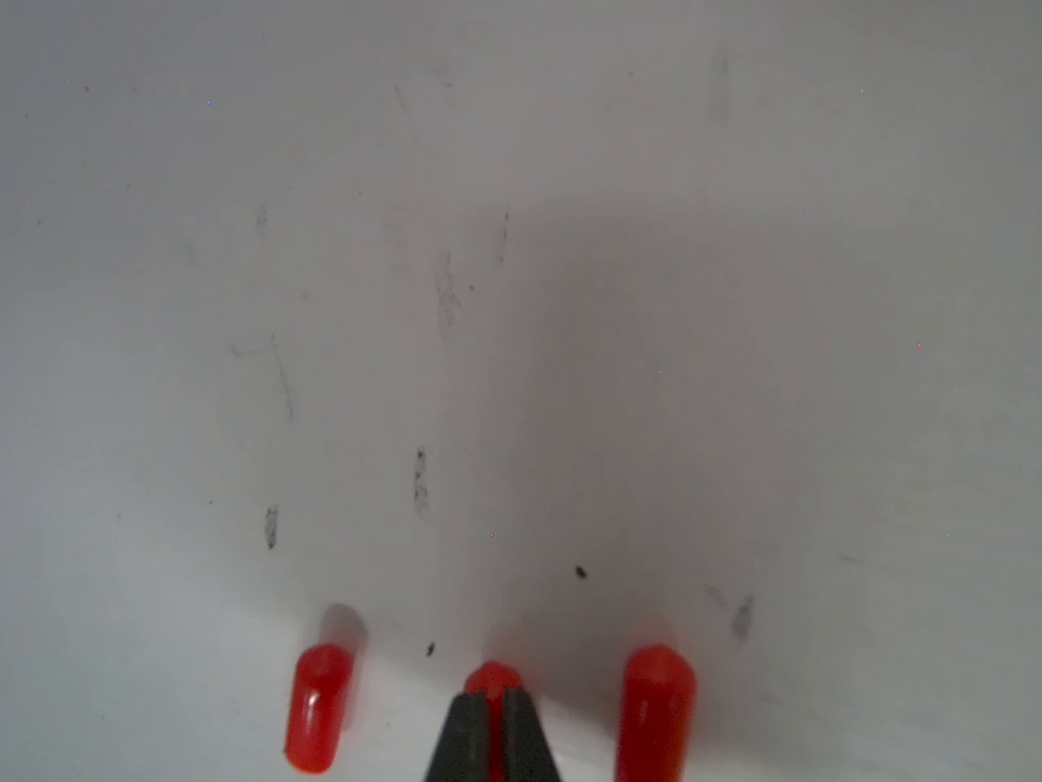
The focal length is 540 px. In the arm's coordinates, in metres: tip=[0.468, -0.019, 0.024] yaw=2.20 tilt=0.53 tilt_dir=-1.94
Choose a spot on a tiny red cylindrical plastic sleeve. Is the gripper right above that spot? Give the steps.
Tiny red cylindrical plastic sleeve: pixel (657, 674)
Where the gripper would land: (494, 709)
Offset right in the image ≈ 0.028 m
Offset up in the image ≈ 0.009 m
Image right, in the arm's axes = (cos(yaw), sin(yaw)) = (cos(2.20), sin(2.20)) = (-0.589, 0.808)
Image up, in the arm's axes = (-sin(yaw), cos(yaw)) = (-0.808, -0.589)
Move = offset right × image right + offset up × image up = 0.028 × (-0.589, 0.808) + 0.009 × (-0.808, -0.589) = (-0.024, 0.017) m
Goal = tip + move = (0.468, -0.019) + (-0.024, 0.017) = (0.444, -0.002) m
Distance to move = √((-0.024)² + 0.017²) = 0.029 m
Lined up (within 0.02 m)? 0.029 ≥ 0.02, so no
